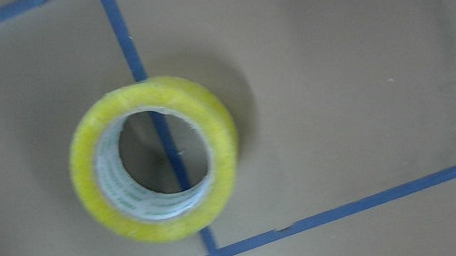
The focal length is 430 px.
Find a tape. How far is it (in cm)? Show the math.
Location: (139, 213)
Edges: (70, 159), (236, 159)
Span in pixels = 236 − 70 = 166 px
Physical span ≈ 11.0 cm
Distance = focal length × physical span / span in pixels = 430 × 11.0 / 166 = 28.5 cm
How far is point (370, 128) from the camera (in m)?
0.330
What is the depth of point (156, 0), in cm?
30.9
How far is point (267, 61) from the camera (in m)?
0.319
